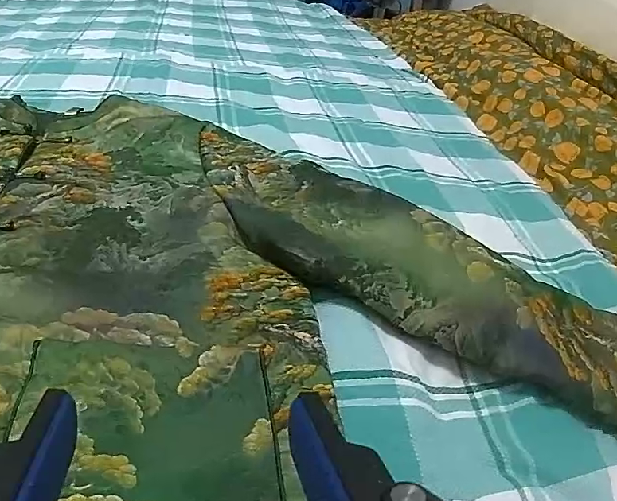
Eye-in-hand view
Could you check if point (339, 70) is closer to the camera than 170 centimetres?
Yes
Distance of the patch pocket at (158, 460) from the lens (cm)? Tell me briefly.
21.3 centimetres from the camera.
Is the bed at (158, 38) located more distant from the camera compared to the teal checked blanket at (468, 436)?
Yes
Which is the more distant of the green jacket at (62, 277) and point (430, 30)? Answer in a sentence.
That would be point (430, 30).
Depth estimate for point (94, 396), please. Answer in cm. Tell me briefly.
Estimated at 23.5 centimetres.
